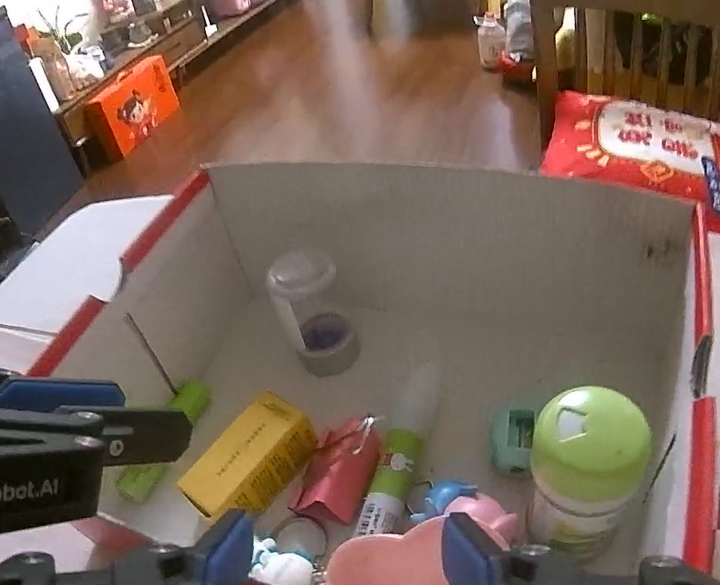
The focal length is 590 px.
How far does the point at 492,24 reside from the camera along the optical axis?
2401mm

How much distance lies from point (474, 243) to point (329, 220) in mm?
84

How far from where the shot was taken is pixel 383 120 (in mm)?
2266

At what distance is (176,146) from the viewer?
245.0 cm

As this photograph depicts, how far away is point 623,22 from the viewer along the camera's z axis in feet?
4.612

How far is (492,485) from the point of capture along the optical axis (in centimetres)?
27.4

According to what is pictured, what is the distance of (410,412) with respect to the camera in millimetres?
306

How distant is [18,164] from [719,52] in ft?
7.806

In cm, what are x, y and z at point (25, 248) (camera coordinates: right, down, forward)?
(-129.0, -21.3, 205.1)

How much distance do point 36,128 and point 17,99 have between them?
0.509ft

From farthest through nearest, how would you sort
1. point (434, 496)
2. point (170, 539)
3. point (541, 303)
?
point (541, 303)
point (170, 539)
point (434, 496)

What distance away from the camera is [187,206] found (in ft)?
1.095

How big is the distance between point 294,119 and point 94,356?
227.2 centimetres

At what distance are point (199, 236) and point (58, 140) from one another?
2.286 metres

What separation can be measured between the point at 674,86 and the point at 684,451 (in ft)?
5.155

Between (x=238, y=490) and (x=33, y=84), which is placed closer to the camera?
(x=238, y=490)

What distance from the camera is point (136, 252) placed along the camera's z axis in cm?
29.9

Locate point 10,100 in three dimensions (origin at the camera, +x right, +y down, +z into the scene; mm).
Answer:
(-1330, -800, 1942)

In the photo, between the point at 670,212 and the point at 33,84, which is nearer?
the point at 670,212

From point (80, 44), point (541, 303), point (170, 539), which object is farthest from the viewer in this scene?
point (80, 44)

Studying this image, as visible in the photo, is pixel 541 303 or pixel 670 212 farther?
pixel 541 303

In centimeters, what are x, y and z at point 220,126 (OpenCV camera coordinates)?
(-60.3, -74.4, 250.8)

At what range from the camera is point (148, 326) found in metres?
0.313
